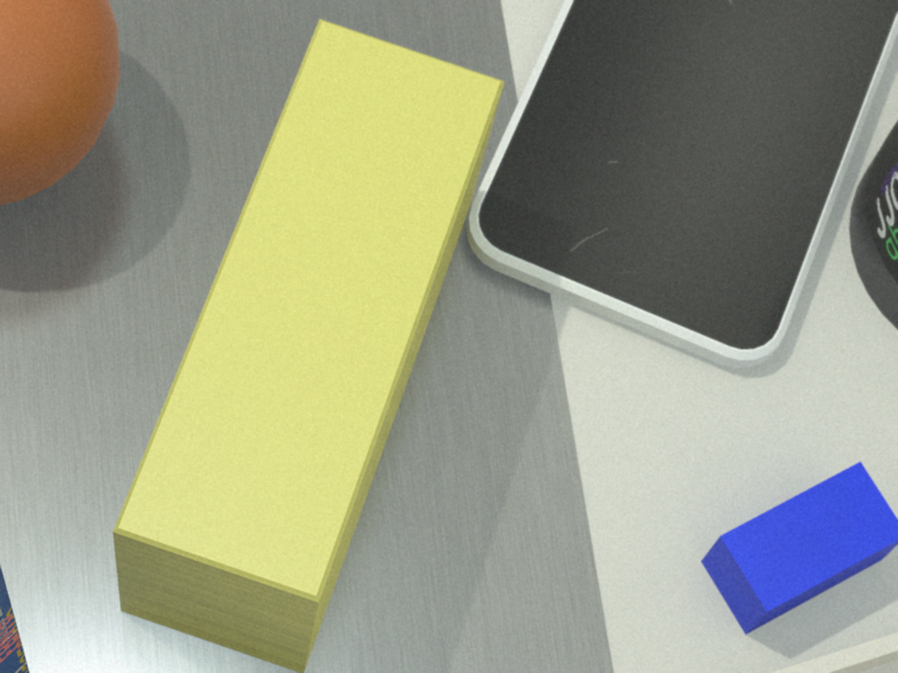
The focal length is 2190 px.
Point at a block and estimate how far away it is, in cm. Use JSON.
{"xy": [304, 348], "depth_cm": 43.1}
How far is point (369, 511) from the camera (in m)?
0.481
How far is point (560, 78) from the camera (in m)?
0.518
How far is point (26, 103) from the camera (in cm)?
45.0
